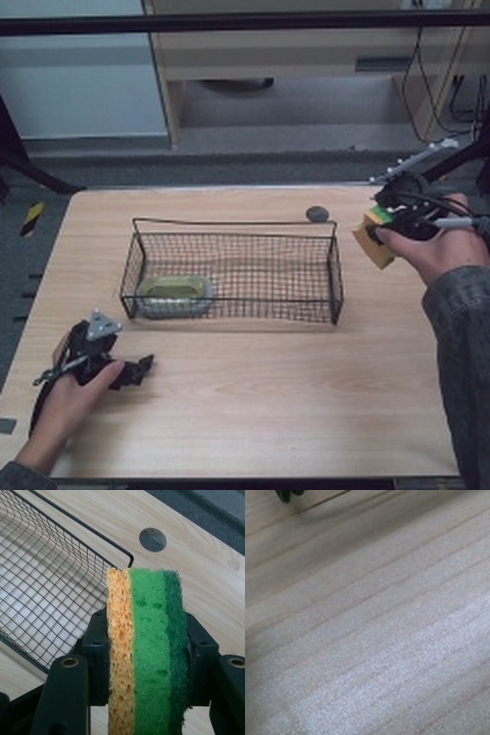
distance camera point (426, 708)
3.8 inches
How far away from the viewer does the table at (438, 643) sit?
4.0 inches
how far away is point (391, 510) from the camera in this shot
4.7 inches
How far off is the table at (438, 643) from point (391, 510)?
1.8 inches
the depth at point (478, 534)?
4.6 inches
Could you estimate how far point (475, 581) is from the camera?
4.3 inches
